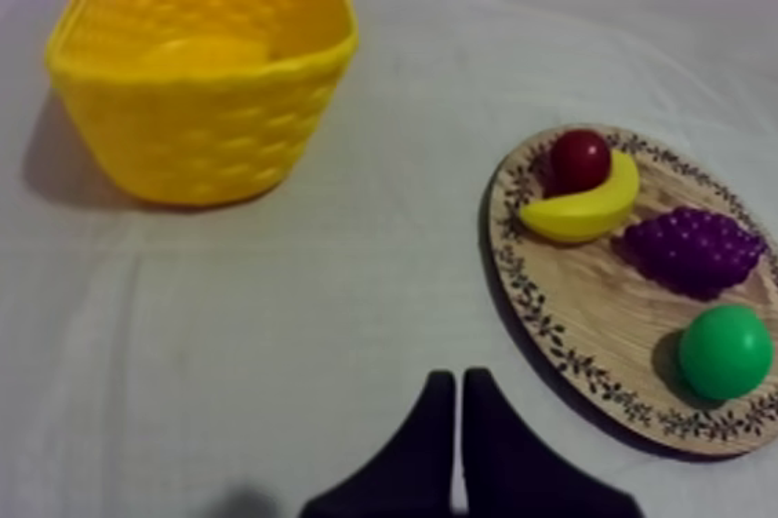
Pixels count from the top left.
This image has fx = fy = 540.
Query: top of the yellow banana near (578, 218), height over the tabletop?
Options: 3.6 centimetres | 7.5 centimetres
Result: 3.6 centimetres
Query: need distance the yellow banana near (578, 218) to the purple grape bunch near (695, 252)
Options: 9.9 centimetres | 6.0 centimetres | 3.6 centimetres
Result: 9.9 centimetres
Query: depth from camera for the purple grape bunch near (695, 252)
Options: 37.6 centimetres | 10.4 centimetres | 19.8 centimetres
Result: 37.6 centimetres
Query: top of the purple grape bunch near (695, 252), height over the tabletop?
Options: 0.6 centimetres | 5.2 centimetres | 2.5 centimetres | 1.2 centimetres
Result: 5.2 centimetres
